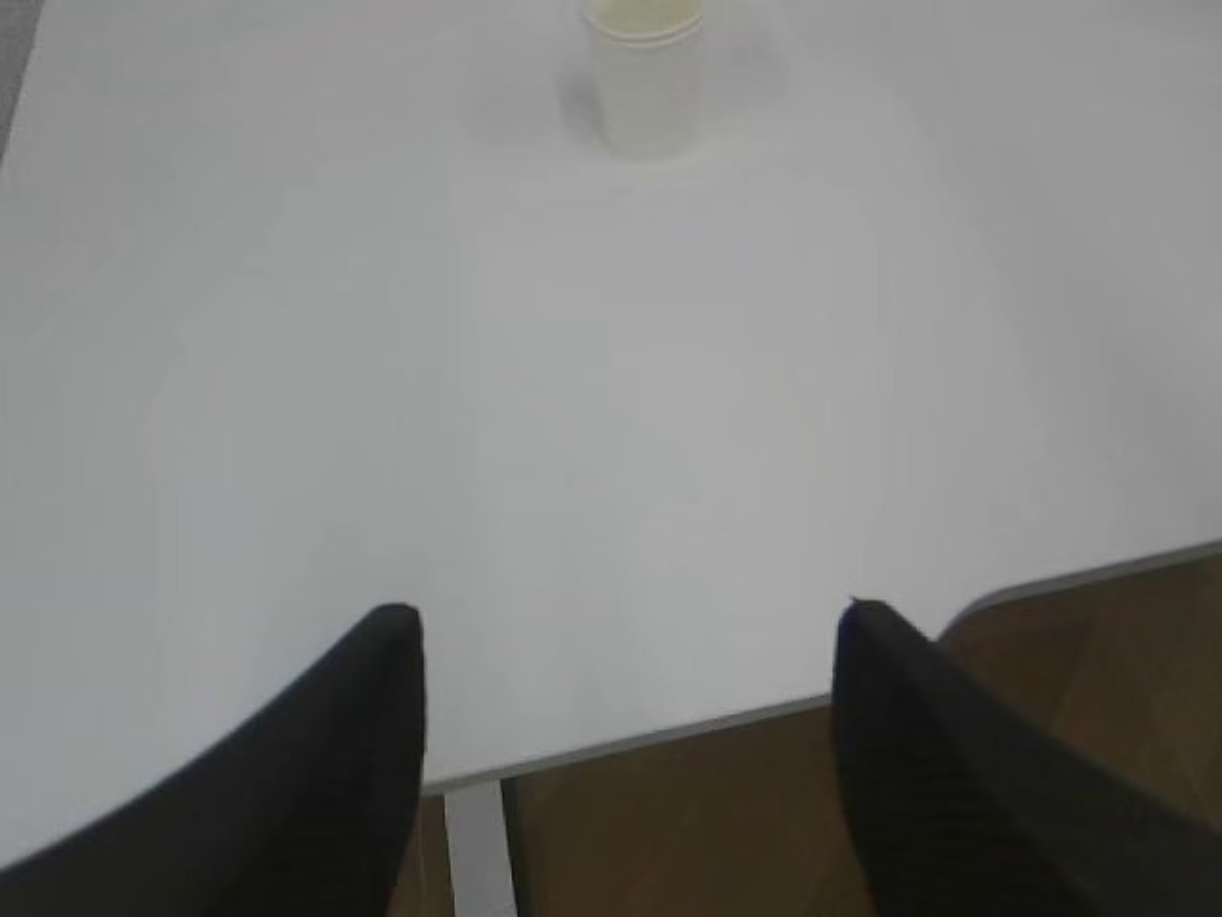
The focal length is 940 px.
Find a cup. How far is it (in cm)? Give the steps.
Location: (646, 42)
Edge pixels: (596, 79), (697, 79)
Apparent size = 697 − 596 = 101 px
Physical size ≈ 5.2 cm
Distance = focal length × physical size / apparent size = 940 × 5.2 / 101 = 48.4 cm
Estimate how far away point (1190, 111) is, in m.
0.51
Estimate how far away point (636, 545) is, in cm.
39.6
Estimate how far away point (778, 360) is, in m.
0.44
